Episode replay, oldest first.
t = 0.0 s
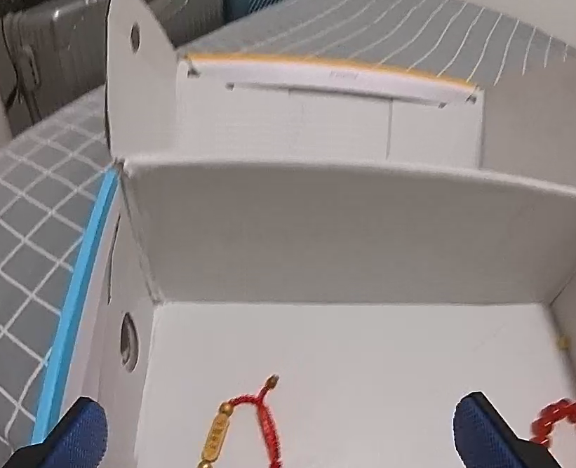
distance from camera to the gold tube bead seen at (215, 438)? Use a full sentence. The camera's distance to the gold tube bead seen at (215, 438) comes out to 22.7 centimeters.
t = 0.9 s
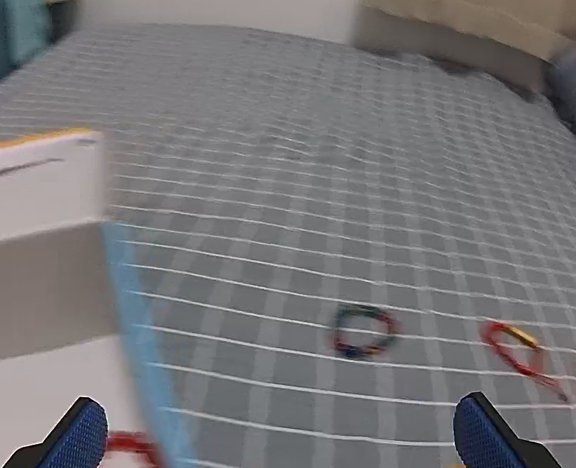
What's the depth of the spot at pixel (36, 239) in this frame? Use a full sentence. Along the camera's viewing axis, the spot at pixel (36, 239) is 25.2 centimeters out.
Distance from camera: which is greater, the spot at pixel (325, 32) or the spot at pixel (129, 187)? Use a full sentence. Of the spot at pixel (325, 32) and the spot at pixel (129, 187), the camera is farther from the spot at pixel (325, 32).
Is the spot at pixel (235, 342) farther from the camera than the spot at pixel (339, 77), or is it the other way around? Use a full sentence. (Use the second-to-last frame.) Checking the spot at pixel (235, 342) against the spot at pixel (339, 77), the farther from the camera turns out to be the spot at pixel (339, 77).
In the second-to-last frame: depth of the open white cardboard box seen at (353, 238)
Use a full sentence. From the look of it, the open white cardboard box seen at (353, 238) is 26.1 centimeters from the camera.
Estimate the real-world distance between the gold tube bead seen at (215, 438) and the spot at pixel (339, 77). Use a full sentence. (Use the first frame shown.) The distance separating the gold tube bead seen at (215, 438) and the spot at pixel (339, 77) is roughly 36.7 centimeters.
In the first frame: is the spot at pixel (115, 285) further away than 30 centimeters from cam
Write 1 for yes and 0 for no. 0
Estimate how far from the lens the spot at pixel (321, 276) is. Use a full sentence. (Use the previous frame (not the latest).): The estimated depth of the spot at pixel (321, 276) from the camera is 28.4 centimeters.
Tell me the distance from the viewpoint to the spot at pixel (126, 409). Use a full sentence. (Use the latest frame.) The estimated depth of the spot at pixel (126, 409) from the camera is 28.5 centimeters.
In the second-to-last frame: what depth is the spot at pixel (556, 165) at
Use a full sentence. The distance between the lens and the spot at pixel (556, 165) is 32.5 centimeters.
